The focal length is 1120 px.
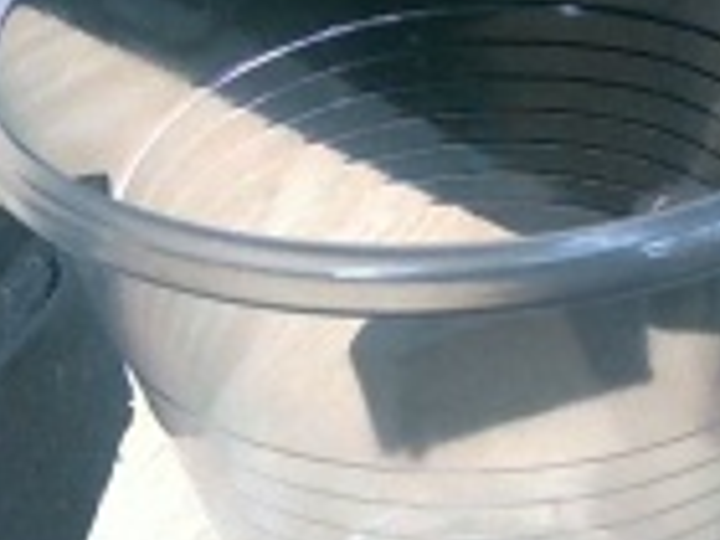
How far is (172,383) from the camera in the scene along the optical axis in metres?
0.08

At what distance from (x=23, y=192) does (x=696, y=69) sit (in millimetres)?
73

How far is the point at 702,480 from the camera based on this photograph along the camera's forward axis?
0.262 ft

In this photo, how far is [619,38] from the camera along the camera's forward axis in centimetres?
12.3

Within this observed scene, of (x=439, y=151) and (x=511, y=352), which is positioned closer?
(x=511, y=352)

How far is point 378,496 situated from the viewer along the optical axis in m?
0.08

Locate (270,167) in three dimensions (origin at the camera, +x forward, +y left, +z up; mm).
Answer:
(130, 11, 12)

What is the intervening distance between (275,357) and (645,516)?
0.098 ft

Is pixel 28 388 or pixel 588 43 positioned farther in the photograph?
pixel 588 43

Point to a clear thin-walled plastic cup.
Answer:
[486,285]

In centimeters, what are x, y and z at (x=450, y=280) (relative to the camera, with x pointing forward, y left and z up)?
(6.3, -0.5, -0.1)

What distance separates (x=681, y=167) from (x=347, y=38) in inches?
1.66

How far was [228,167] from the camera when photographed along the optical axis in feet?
0.40

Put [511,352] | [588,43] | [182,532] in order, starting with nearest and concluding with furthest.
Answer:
[511,352] → [588,43] → [182,532]

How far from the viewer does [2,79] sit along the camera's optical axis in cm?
8.4

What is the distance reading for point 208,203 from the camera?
0.12 m

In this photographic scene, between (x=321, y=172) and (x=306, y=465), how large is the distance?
6.5cm

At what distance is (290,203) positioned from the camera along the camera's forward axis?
0.13 m
